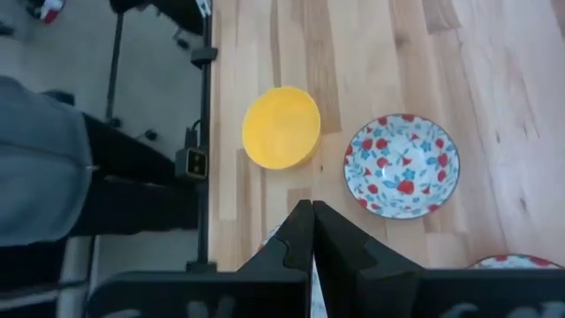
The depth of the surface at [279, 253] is 66 millimetres.
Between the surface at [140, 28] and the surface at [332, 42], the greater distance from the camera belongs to the surface at [140, 28].
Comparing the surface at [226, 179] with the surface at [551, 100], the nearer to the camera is the surface at [551, 100].
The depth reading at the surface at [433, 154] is 332 millimetres.
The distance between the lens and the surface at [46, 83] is 2502 millimetres.
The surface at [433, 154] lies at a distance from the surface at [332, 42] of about 232 millimetres.
